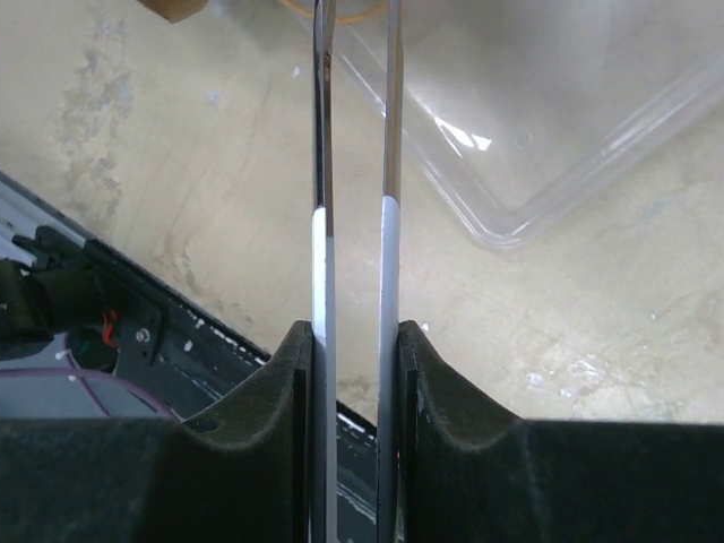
What's the straight distance from pixel (x=532, y=398) over to pixel (x=404, y=455), in centimetres?
Answer: 25.2
What's the straight distance from pixel (x=406, y=363) over to pixel (x=709, y=23), in centimetres?
Answer: 26.7
What's the straight distance from pixel (x=406, y=403) over to pixel (x=13, y=312), in centimetres?
Answer: 41.9
How far is pixel (x=532, y=398) from me, looking through this camera, in centimetres?
Answer: 32.9
Could you estimate how far pixel (x=406, y=403) is from the camera, in centimetres?
Answer: 10.2
